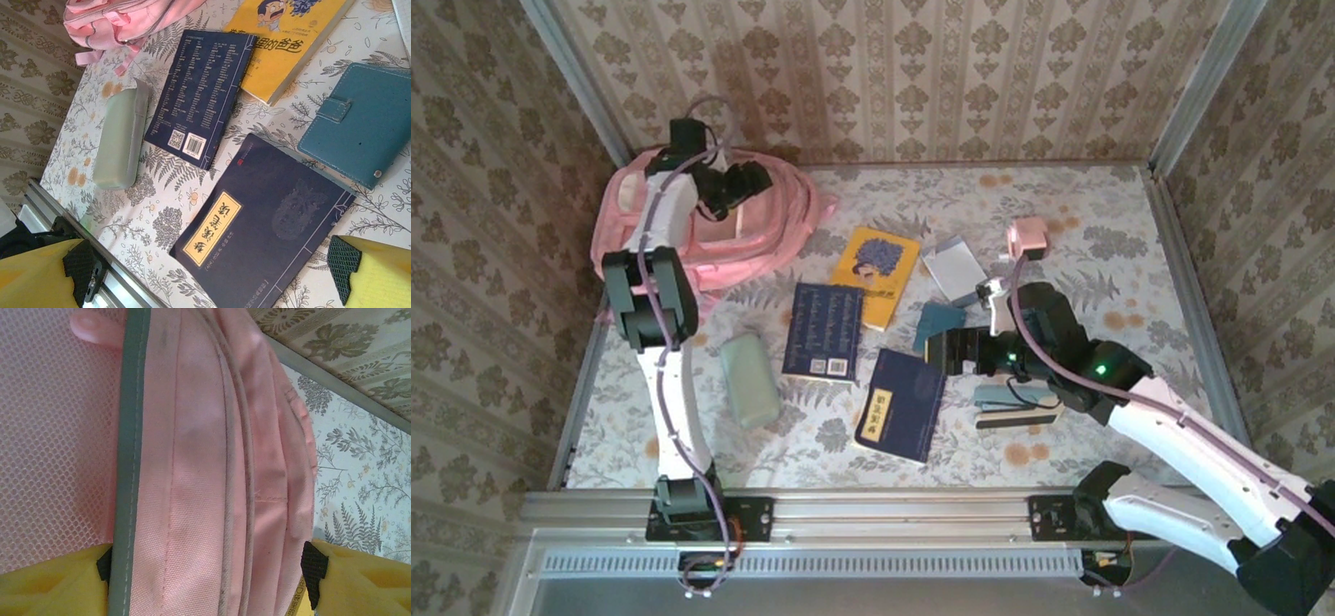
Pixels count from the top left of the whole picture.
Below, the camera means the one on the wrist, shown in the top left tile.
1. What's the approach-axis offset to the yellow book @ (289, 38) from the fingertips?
Moving straight along its axis, the tool tip reaches the level of the yellow book @ (289, 38) after 26.1 cm.
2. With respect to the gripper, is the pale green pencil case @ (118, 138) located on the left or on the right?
Compared with the jaws, the pale green pencil case @ (118, 138) is off to the left.
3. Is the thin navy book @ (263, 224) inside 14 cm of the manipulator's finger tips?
No
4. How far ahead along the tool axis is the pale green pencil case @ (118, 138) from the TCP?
The axial distance from the jaws to the pale green pencil case @ (118, 138) is 30.2 cm.
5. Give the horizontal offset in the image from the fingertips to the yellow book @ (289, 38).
The TCP must translate sideways to align with the yellow book @ (289, 38), by 10.0 cm right.
